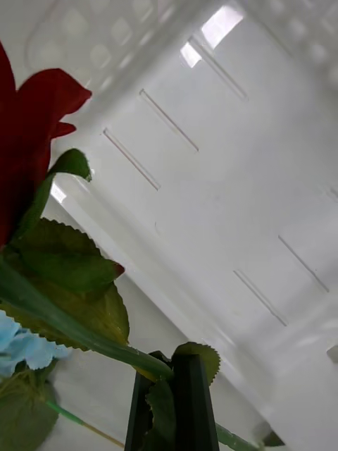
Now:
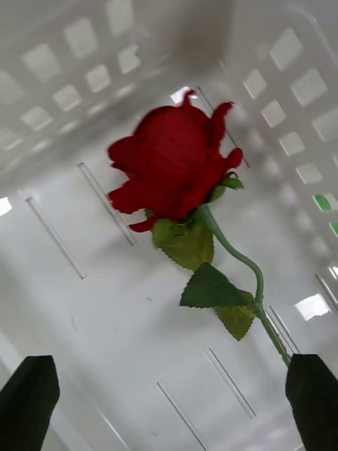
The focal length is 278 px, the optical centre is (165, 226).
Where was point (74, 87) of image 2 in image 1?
[126, 17]
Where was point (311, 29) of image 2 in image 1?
out of view
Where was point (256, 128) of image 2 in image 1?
[297, 16]
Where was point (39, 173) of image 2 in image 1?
[108, 107]
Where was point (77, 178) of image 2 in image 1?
[139, 105]
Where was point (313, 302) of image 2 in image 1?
out of view
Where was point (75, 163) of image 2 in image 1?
[137, 92]
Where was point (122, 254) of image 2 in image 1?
[188, 162]
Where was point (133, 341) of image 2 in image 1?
[208, 237]
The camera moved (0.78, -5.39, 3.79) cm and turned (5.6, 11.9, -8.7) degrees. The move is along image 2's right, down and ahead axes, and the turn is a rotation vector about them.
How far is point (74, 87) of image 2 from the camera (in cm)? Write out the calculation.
In image 1: (126, 17)
Lens distortion: small
With the camera's turn undone = (126, 17) rotated by (-5.6, -11.9, 8.7) degrees = (99, 42)
Parallax in y = 42 - 87 = -45 px
Pixels from centre = 42 - 226 = -184 px
Depth = (focal length × move down - pixels from centre × move ahead) / parallax = (278 × (-5.39) - (-184) × 3.79) / (-45) = (-1498.42 - (-697.36)) / (-45) = -801.06 / (-45) = 17.8 cm
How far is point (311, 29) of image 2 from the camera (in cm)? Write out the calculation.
In image 1: out of view, so can't triangulate
Depth ≈ 14.0 cm
